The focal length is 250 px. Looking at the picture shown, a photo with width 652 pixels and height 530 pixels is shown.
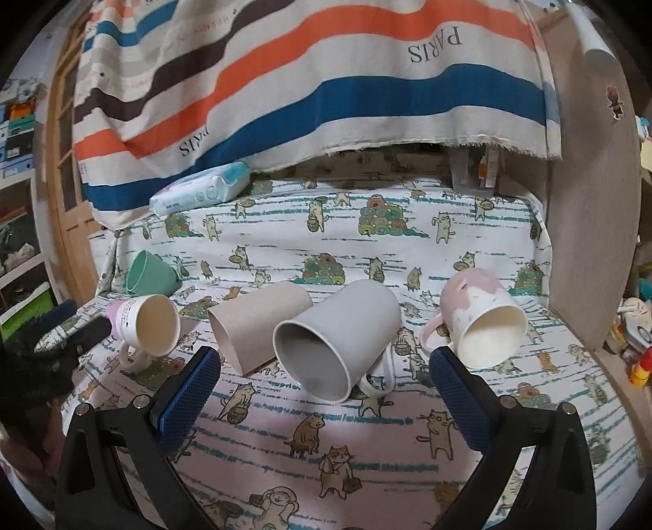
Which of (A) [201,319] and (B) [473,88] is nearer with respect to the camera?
(B) [473,88]

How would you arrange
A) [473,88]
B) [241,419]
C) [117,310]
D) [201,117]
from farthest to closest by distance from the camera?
[201,117], [117,310], [473,88], [241,419]

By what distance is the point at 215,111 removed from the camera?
0.395 metres

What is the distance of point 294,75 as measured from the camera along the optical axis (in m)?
0.314

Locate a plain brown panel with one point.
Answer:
[591, 228]

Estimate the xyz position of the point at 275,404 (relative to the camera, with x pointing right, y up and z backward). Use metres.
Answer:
(-0.047, -0.121, -0.208)

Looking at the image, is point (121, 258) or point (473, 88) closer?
point (473, 88)

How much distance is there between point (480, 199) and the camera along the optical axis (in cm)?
33.3

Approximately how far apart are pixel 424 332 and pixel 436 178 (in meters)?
0.313

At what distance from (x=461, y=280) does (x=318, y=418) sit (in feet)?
0.674

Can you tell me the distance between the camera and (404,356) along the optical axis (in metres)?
0.257

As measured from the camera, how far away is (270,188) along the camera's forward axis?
47.7 cm

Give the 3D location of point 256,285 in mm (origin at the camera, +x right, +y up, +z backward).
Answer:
(-124, -19, -438)

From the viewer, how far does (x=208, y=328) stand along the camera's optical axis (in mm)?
328

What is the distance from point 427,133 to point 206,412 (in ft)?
1.550

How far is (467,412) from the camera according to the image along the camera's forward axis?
67 mm

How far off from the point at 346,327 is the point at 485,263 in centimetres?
31.3

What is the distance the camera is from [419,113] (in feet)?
1.040
